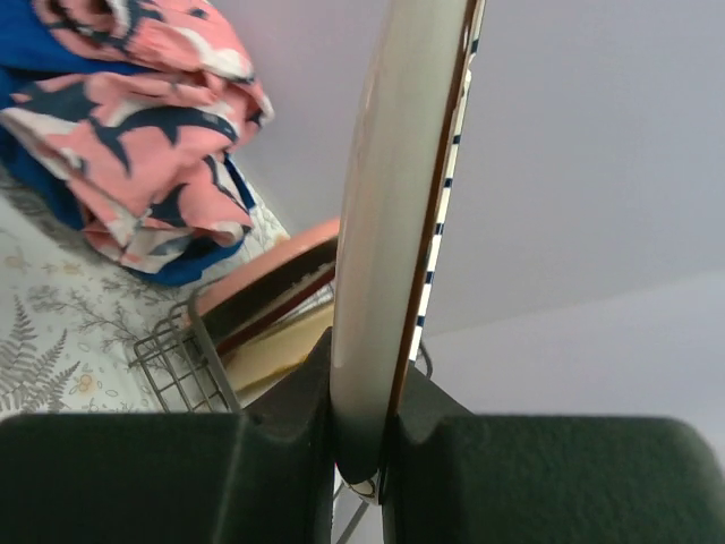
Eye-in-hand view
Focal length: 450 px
Of the two, the spot at [83, 183] and the spot at [416, 187], which one is farther back?
the spot at [83, 183]
Note to self: check how much farther the spot at [591, 122] is from the camera than the plate at [397, 227].
approximately 44.6 cm
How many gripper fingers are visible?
Two gripper fingers are visible.
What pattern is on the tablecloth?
It has a printed pattern of ferns and other plants.
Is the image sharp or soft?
Slightly soft and grainy
